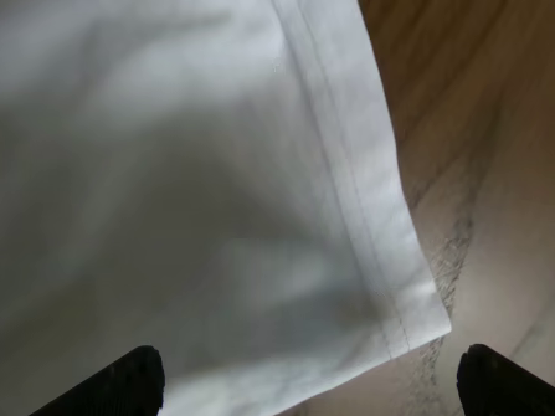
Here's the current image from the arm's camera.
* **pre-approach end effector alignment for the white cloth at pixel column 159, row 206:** left by 39 mm; up by 30 mm
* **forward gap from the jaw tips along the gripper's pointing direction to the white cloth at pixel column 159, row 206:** 26 mm
